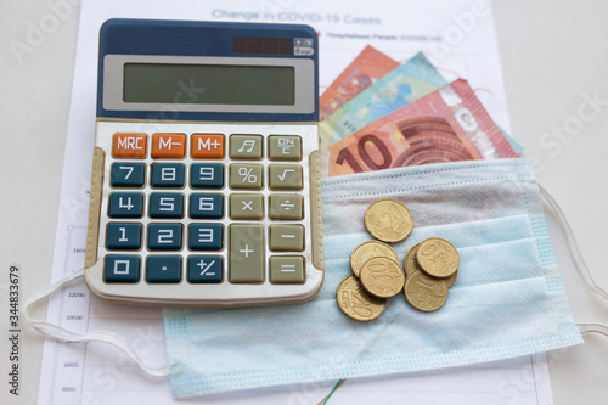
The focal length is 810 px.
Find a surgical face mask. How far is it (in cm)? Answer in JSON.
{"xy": [398, 338], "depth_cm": 34.0}
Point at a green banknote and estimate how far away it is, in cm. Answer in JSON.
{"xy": [382, 99], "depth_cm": 38.8}
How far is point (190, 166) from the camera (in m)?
0.341
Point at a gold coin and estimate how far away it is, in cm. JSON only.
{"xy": [416, 266], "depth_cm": 34.5}
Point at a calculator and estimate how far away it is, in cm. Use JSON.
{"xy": [204, 166], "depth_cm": 34.0}
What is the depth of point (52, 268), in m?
0.351
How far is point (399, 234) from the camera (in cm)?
35.2
